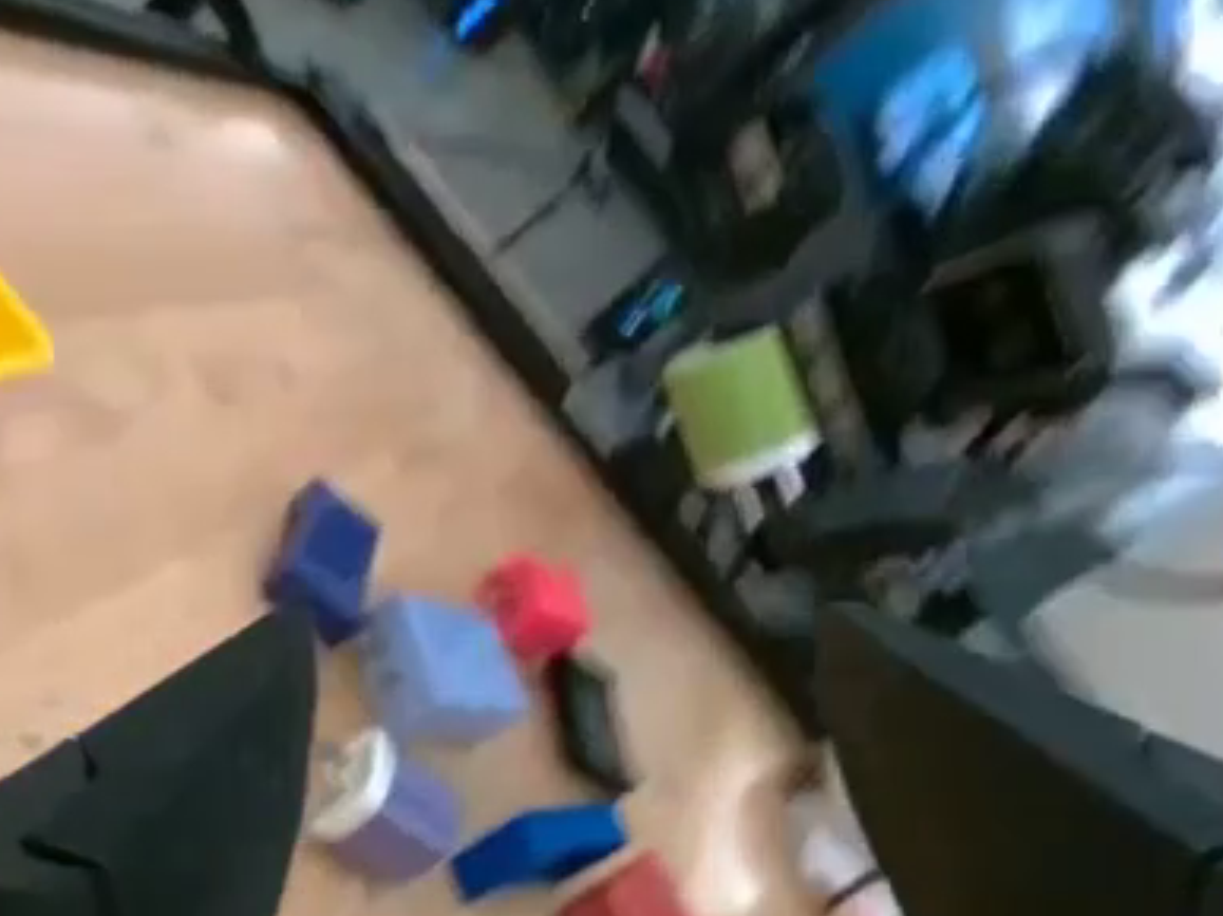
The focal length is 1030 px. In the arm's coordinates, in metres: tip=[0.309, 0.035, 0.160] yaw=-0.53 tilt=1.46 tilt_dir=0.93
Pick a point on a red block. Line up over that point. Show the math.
Red block: pixel (533, 597)
Going straight down, the gripper lands: below the picture
Offset right in the picture: about 0.155 m
Offset up in the picture: about 0.276 m
Picture right, in the arm's axes = (cos(yaw), sin(yaw)) = (cos(-0.53), sin(-0.53)) = (0.863, -0.506)
Picture up, in the arm's axes = (-sin(yaw), cos(yaw)) = (0.506, 0.863)
Move = offset right * picture right + offset up * picture up = 0.155 * (0.863, -0.506) + 0.276 * (0.506, 0.863) = (0.273, 0.160) m
Goal = tip + move = (0.309, 0.035) + (0.273, 0.160) = (0.582, 0.195) m
Distance to move = sqrt(0.273^2 + 0.160^2) = 0.316 m
Lined up already (within 0.02 m)? 0.316 >= 0.02, so no
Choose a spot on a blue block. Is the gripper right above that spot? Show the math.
Blue block: pixel (556, 841)
Going straight down, the gripper lands: below the picture
Offset right in the picture: about 0.155 m
Offset up in the picture: about 0.144 m
Picture right, in the arm's axes = (cos(yaw), sin(yaw)) = (cos(-0.53), sin(-0.53)) = (0.863, -0.506)
Picture up, in the arm's axes = (-sin(yaw), cos(yaw)) = (0.506, 0.863)
Move = offset right * picture right + offset up * picture up = 0.155 * (0.863, -0.506) + 0.144 * (0.506, 0.863) = (0.207, 0.046) m
Goal = tip + move = (0.309, 0.035) + (0.207, 0.046) = (0.516, 0.081) m
Distance to move = sqrt(0.207^2 + 0.046^2) = 0.212 m
Lined up (within 0.02 m)? 0.212 >= 0.02, so no
